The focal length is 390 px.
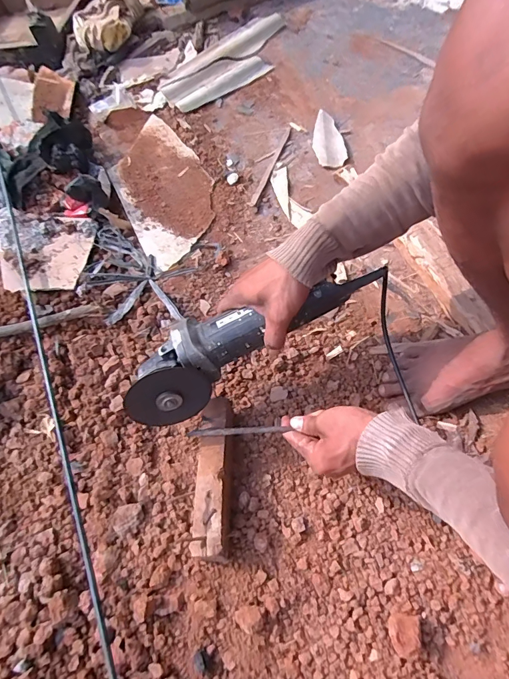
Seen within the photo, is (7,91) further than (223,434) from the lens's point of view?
Yes

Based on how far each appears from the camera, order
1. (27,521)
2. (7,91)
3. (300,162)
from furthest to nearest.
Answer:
(7,91) → (300,162) → (27,521)

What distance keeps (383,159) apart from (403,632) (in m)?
0.50

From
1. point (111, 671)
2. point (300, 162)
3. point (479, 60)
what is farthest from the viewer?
point (300, 162)

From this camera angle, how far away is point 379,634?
427 mm

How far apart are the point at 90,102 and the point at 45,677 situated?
3.414ft

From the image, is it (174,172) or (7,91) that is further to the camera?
(7,91)

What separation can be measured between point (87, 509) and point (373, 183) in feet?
1.74

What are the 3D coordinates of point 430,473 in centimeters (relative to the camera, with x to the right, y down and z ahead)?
(15.8, 12.0, 35.3)

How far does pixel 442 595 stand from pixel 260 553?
20.7 centimetres

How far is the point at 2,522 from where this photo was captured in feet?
1.70

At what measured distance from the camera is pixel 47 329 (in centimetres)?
63.4

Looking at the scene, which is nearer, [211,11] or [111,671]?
[111,671]

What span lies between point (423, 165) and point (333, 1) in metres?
0.95

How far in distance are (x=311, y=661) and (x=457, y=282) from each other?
20.60 inches

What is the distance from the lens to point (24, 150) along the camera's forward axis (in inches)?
31.45

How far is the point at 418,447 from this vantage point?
375mm

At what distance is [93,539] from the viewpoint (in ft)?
1.62

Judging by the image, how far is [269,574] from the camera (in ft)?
1.50

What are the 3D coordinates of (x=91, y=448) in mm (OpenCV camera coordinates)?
(-231, 154, 561)

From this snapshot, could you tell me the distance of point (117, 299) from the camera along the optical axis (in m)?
0.66

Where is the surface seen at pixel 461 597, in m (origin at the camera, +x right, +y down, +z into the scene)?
(0.231, 0.287, 0.440)

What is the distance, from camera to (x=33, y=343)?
0.64 m
